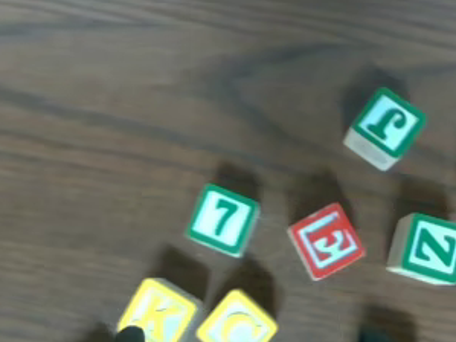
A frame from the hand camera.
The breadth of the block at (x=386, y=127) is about 2.9 cm.
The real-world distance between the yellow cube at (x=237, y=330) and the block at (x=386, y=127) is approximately 13.0 cm.
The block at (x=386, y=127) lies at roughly 26.2 cm from the camera.
